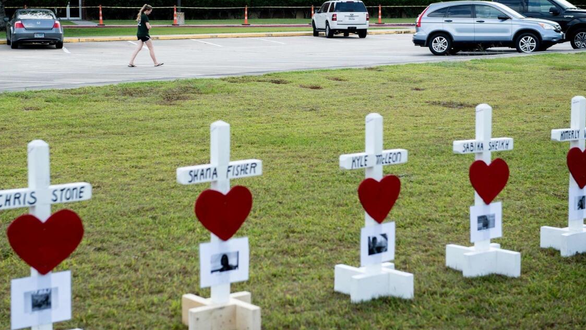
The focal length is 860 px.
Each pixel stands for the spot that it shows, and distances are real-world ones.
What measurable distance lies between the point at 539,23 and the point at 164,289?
20.7 m

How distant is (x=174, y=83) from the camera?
15289 millimetres

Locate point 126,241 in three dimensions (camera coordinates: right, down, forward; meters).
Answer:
(-1.20, 0.55, 6.22)

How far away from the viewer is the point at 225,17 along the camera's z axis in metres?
52.2

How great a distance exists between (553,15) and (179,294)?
76.7 ft

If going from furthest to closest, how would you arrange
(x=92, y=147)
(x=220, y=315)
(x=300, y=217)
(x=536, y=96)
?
(x=536, y=96)
(x=92, y=147)
(x=300, y=217)
(x=220, y=315)

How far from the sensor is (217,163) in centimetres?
427

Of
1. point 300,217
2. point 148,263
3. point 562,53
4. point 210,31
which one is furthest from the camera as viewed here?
point 210,31

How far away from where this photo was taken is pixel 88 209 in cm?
711

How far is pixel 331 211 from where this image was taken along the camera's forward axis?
23.3 feet

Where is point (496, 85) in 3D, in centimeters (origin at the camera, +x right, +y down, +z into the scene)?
(380, -149, 1610)

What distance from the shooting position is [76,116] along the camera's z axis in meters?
12.2

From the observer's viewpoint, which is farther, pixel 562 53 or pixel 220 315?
pixel 562 53

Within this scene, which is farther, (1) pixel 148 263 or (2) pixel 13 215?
(2) pixel 13 215

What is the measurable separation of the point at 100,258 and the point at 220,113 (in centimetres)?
694

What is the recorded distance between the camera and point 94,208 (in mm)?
7131

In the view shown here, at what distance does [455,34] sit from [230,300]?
20285 millimetres

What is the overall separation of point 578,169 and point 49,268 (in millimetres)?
3704

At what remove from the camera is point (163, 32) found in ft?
125

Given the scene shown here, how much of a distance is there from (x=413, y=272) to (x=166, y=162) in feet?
13.9

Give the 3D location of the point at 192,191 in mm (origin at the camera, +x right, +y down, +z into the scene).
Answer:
(-906, 237, 7749)

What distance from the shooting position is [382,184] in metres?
4.87

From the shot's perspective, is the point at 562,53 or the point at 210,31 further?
the point at 210,31
